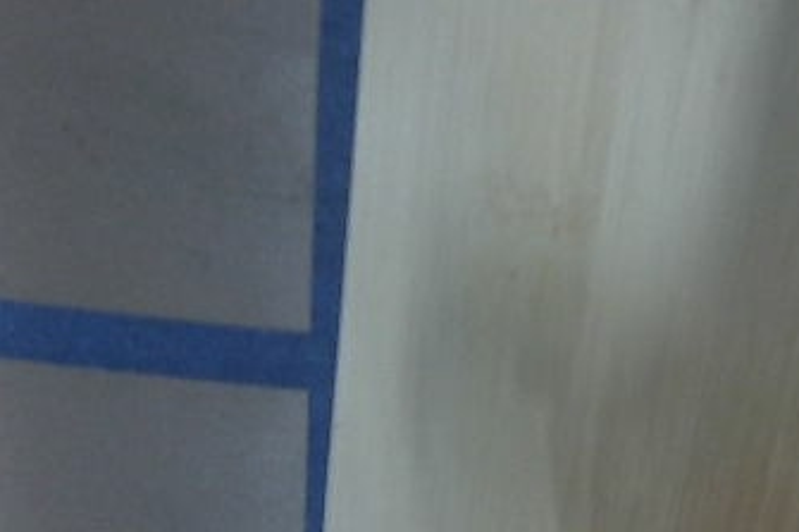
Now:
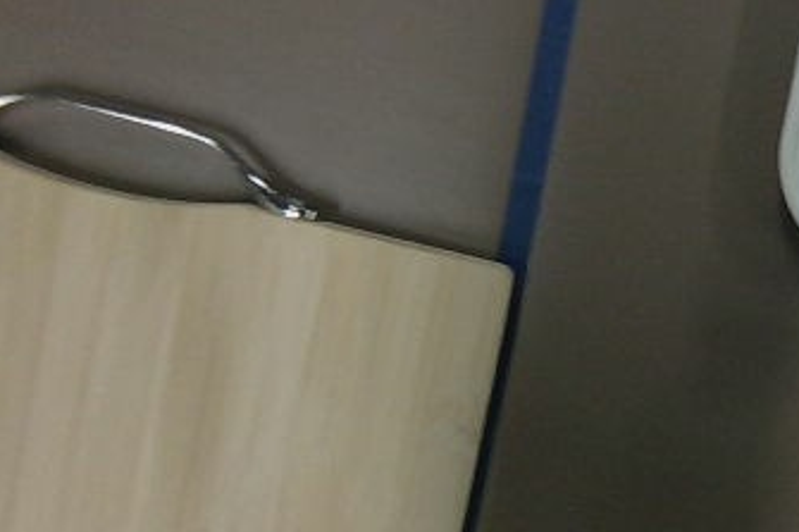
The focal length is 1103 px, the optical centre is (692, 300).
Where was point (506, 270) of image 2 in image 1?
out of view
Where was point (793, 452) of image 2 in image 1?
out of view
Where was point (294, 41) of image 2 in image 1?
out of view
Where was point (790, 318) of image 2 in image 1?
out of view
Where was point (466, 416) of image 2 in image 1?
out of view
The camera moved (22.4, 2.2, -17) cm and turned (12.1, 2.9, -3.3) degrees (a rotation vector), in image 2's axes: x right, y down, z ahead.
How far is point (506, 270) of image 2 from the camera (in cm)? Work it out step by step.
In image 1: out of view, so can't triangulate
Depth ≈ 35.3 cm
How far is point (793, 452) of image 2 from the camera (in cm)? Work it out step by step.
In image 1: out of view, so can't triangulate
Depth ≈ 37.3 cm
